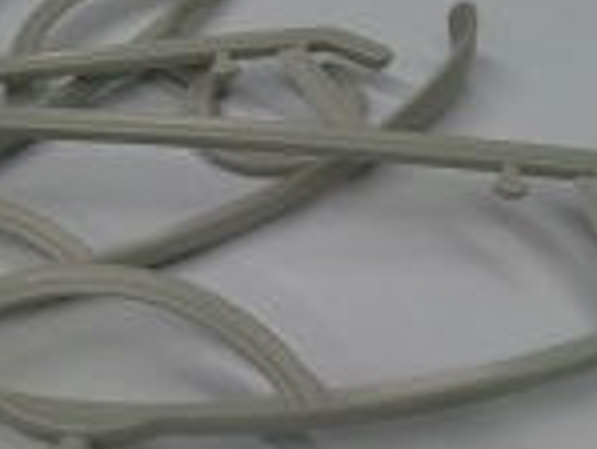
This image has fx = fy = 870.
Please estimate how far the surface at column 326, row 174 lies from the surface at column 94, row 26. Tell me briefly.
Somewhere around 13 cm.

Judging from the image, how far is the surface at column 574, row 386 from the surface at column 94, row 410? Tell me briefly.
Close to 13 cm.

depth of the surface at column 386, row 182
Tell me briefly.
It's about 30 cm away.

I need to know which of the surface at column 382, row 342 and the surface at column 94, row 26 is farther from the camera. Tell me briefly.
It's the surface at column 94, row 26.

Give me the depth of the surface at column 146, row 442. Tell me briefly.
About 23 cm.

